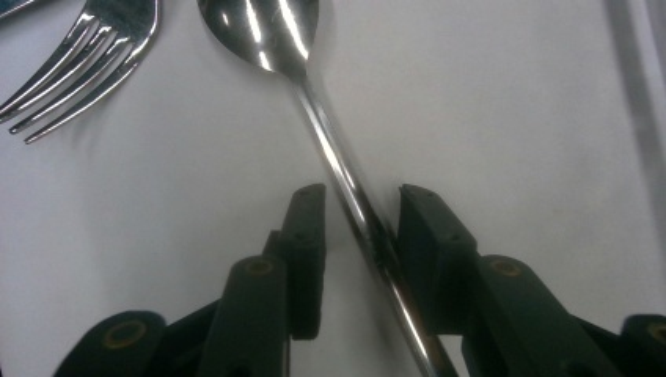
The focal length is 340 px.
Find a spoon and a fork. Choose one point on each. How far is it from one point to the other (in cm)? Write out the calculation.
Spoon: pixel (264, 29), depth ≈ 10.8 cm
Fork: pixel (98, 55), depth ≈ 10.8 cm
Offset across the image ≈ 5.4 cm
Depth offset = 10.8 - 10.8 = 0.0 cm
Total distance = √(offset across the image² + depth offset²) = √(5.4² + 0.0²) = 5.4 cm
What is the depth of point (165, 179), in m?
0.111
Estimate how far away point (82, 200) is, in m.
0.111
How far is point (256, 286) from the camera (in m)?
0.061
